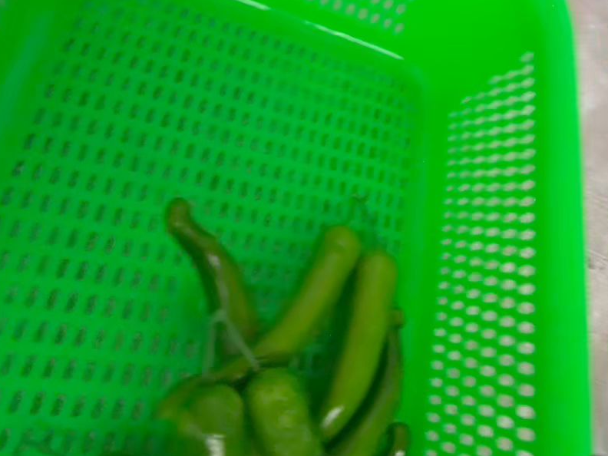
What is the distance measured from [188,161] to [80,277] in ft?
0.20

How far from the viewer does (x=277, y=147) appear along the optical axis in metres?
0.27

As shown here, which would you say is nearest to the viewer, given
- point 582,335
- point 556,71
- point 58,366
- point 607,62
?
point 582,335

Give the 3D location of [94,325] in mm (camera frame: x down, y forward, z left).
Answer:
(34, 237, 76)

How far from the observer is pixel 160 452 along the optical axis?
23.0 cm

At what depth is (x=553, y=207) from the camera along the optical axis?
190 millimetres

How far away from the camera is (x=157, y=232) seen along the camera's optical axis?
250mm

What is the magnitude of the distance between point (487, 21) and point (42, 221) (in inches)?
8.43

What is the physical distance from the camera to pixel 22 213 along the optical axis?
0.24m

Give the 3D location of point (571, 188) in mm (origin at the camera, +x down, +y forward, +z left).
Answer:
(-14, 190, -108)

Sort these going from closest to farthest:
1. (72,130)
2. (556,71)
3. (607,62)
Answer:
(556,71), (72,130), (607,62)

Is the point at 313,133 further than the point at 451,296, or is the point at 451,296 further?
the point at 313,133

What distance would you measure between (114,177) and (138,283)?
0.144ft

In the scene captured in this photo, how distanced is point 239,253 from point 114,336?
2.14 inches

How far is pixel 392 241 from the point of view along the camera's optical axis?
0.27m

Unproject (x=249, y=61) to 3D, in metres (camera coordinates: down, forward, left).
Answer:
(-0.081, 0.280, 0.025)

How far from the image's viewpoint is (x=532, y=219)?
0.20 meters

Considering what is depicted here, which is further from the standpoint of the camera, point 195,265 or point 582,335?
point 195,265

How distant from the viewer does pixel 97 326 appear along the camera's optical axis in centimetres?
23.7

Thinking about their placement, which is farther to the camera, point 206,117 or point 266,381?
point 206,117

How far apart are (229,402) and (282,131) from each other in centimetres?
12.7

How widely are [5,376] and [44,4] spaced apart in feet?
0.47

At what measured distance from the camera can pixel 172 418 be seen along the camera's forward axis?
20.1cm
